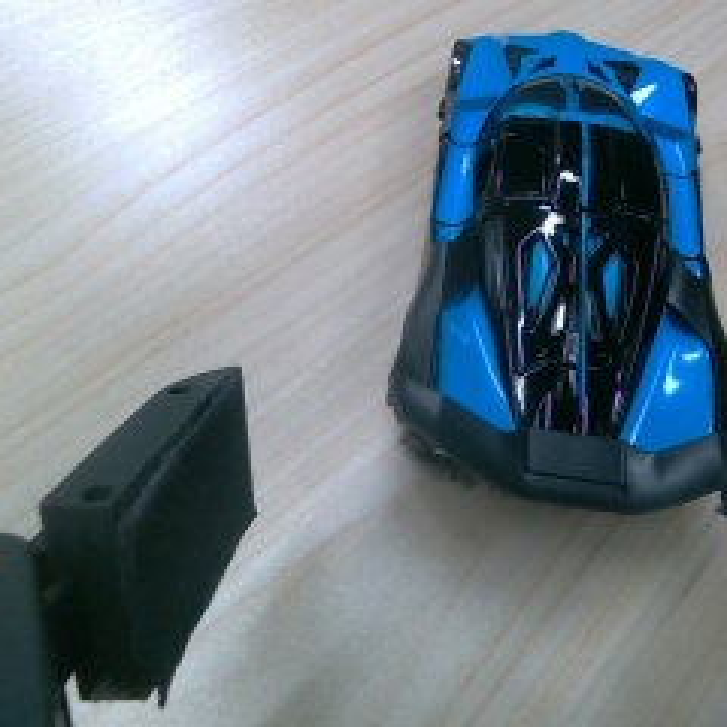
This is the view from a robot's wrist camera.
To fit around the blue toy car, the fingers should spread 6.0 centimeters.
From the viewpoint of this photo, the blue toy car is 12.5 centimeters away.
